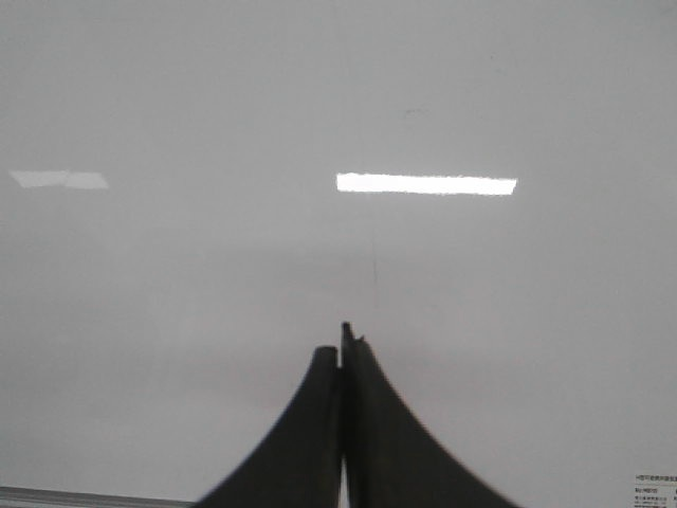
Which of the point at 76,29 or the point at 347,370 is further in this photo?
the point at 76,29

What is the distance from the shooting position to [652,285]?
297mm

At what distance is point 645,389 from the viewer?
0.30 metres

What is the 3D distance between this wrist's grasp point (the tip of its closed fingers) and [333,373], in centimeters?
2.1

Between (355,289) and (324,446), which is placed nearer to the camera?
(324,446)

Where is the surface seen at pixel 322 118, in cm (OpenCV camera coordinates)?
(-0.8, -7.4, 31.1)

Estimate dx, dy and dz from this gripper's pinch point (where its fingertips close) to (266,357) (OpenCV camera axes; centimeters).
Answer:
(-4.5, 3.9, 20.4)

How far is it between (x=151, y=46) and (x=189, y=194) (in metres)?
0.09

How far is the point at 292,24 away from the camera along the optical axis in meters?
0.31

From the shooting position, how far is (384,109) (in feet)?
1.01

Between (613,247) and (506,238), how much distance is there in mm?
59

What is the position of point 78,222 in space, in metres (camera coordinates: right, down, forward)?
(-0.160, -0.012, 0.328)

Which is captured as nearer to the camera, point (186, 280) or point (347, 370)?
point (347, 370)

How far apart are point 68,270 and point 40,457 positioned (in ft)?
0.40

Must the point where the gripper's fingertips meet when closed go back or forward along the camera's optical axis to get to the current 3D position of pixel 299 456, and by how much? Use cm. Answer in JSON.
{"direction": "back", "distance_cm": 4.4}

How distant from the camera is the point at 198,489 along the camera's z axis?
0.33 metres

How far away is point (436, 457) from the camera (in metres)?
0.07

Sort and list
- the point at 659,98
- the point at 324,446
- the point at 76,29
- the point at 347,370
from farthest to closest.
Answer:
the point at 76,29 → the point at 659,98 → the point at 347,370 → the point at 324,446

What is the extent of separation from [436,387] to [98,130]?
259mm

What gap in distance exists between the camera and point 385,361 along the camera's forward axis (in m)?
0.31

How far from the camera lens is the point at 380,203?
0.31 meters

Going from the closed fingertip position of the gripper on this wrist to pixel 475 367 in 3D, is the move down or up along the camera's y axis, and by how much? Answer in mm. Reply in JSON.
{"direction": "down", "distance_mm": 42}

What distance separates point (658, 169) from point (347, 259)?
181 millimetres

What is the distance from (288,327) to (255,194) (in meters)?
0.08

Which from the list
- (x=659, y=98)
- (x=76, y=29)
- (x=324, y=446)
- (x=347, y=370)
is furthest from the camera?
(x=76, y=29)

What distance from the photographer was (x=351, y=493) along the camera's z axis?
0.295 ft

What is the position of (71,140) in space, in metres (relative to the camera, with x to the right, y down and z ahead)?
(-0.164, -0.063, 0.327)
